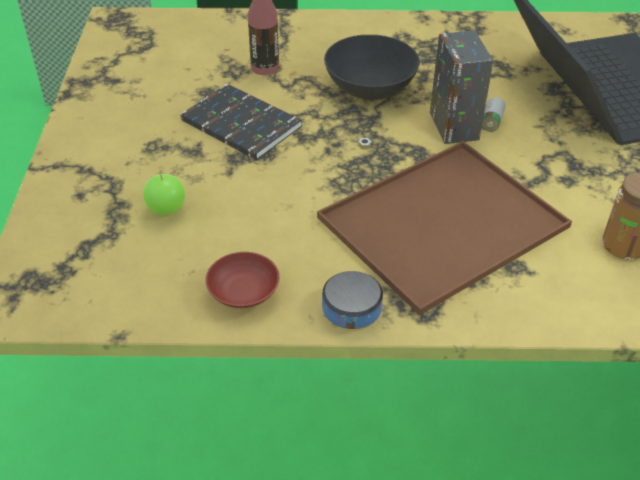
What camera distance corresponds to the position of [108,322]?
1172 mm

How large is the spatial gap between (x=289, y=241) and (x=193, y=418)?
0.921 metres

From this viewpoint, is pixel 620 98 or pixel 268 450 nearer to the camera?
pixel 620 98

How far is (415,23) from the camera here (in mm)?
1754

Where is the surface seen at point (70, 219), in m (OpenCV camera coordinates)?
(-0.392, -0.032, 1.321)

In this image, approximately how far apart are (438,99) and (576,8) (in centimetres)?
232.2

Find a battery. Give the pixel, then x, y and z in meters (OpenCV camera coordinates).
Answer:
(493, 114), at (0.304, -0.220, 1.472)

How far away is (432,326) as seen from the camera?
1.170 metres

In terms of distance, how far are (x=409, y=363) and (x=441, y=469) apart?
311 millimetres

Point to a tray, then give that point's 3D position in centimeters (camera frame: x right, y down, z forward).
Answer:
(442,225), at (19.1, -2.3, 131.2)

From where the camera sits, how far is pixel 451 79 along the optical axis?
1.380 m

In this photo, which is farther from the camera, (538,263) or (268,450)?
(268,450)

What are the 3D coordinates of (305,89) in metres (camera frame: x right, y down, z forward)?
(-0.027, -0.283, 1.580)

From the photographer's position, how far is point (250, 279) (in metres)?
1.226

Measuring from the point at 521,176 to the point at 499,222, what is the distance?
0.420 feet

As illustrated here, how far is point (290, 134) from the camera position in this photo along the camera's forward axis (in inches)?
58.22

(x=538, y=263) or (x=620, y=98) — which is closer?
(x=538, y=263)

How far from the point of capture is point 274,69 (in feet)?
5.291

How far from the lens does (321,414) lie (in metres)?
2.068
